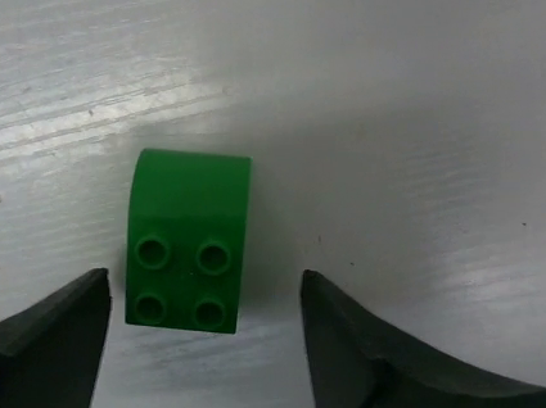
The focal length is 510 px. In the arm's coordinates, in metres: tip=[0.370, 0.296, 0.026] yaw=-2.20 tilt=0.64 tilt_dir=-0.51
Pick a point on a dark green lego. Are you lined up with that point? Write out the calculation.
Dark green lego: pixel (190, 196)
Spot straight below the gripper: (203, 284)
Error right in the image ≈ -0.002 m
Error up in the image ≈ 0.027 m
Image right, in the arm's axes = (cos(yaw), sin(yaw)) = (cos(-2.20), sin(-2.20)) = (-0.589, -0.808)
Image up, in the arm's axes = (-sin(yaw), cos(yaw)) = (0.808, -0.589)
Move = error right × image right + error up × image up = -0.002 × (-0.589, -0.808) + 0.027 × (0.808, -0.589) = (0.023, -0.014) m
Goal = tip + move = (0.370, 0.296) + (0.023, -0.014) = (0.393, 0.282) m
Length of the move = √(0.023² + (-0.014)²) = 0.027 m
Lined up (within 0.02 m)? 0.027 ≥ 0.02, so no
